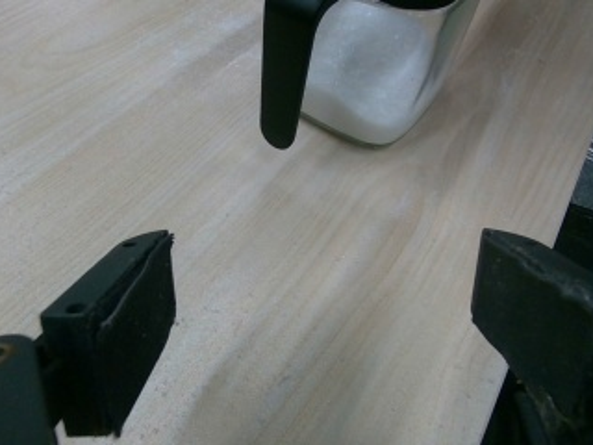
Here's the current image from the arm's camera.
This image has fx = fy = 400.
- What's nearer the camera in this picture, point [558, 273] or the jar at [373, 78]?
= point [558, 273]
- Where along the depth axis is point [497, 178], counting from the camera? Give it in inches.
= 7
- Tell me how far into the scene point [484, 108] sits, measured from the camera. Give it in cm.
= 21
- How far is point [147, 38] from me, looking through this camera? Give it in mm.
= 224
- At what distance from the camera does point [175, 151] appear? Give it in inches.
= 7
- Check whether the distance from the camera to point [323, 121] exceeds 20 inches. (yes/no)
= No.
